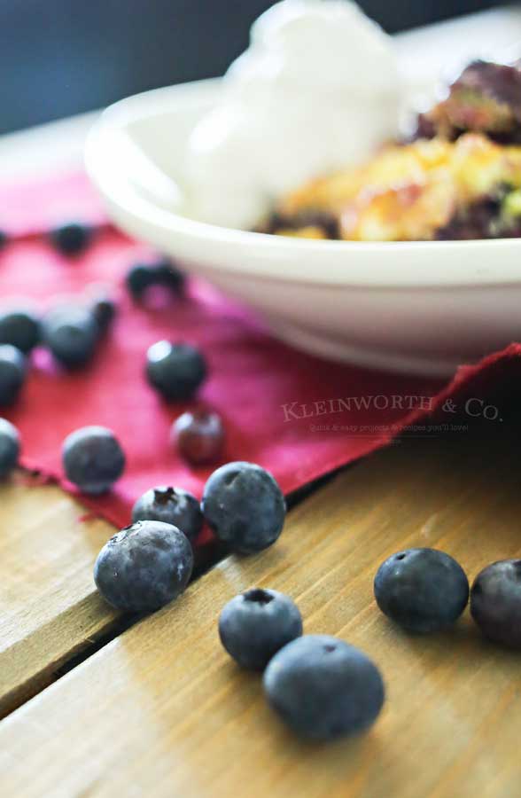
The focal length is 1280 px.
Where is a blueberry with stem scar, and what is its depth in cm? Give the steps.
Pixel: (323, 687)
Edges: (266, 668), (382, 706)
Apparent size = √((382 - 266)² + (706 - 668)²) = 122 px
Real size ≈ 1.6 cm
Distance = focal length × real size / apparent size = 1280 × 1.6 / 122 = 16.8 cm
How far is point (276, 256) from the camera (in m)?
0.23
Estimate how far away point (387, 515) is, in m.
0.22
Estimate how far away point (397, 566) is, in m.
0.19
